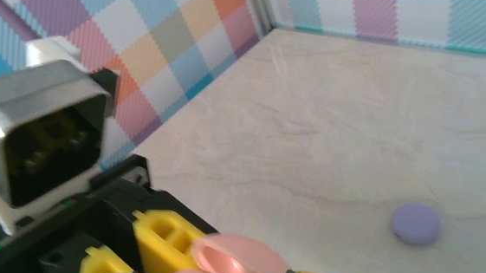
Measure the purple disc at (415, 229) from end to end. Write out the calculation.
Real span ≈ 5.1 cm
Endpoints: (415, 202), (415, 245)
Span in pixels = 245 − 202 = 43 px
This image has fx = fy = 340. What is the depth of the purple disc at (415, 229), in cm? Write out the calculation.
Distance = focal length × real span ÷ span in pixels = 340 × 5.1 ÷ 43 = 40.3 cm
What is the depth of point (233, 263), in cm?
12.7
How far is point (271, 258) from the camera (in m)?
0.122
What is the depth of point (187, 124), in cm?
72.4
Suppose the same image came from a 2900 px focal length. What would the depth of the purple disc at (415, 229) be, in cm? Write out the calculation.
Distance = focal length × real span ÷ span in pixels = 2900 × 5.1 ÷ 43 = 344.0 cm
